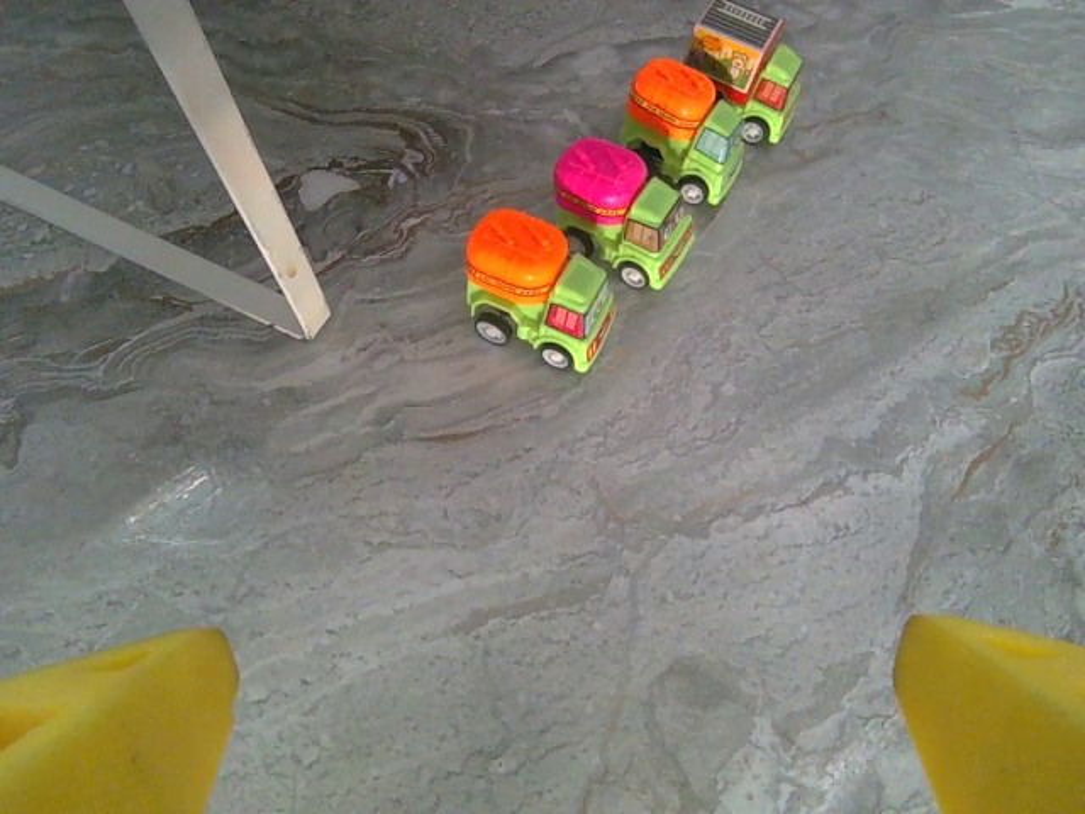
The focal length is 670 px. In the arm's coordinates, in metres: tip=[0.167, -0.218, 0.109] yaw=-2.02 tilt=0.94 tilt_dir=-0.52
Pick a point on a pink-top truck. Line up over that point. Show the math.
Pink-top truck: at (619, 212)
Going straight down, the gripper lands at: (524, 706)
Offset right in the image ≈ 0.027 m
Offset up in the image ≈ 0.147 m
Image right, in the arm's axes = (cos(yaw), sin(yaw)) = (cos(-2.02), sin(-2.02)) = (-0.434, -0.901)
Image up, in the arm's axes = (-sin(yaw), cos(yaw)) = (0.901, -0.434)
Move = offset right × image right + offset up × image up = 0.027 × (-0.434, -0.901) + 0.147 × (0.901, -0.434) = (0.121, -0.088) m
Target = tip + move = (0.167, -0.218) + (0.121, -0.088) = (0.288, -0.306) m
Length of the move = √(0.121² + (-0.088)²) = 0.150 m
Lined up to begin with (within 0.02 m)? 0.150 ≥ 0.02, so no
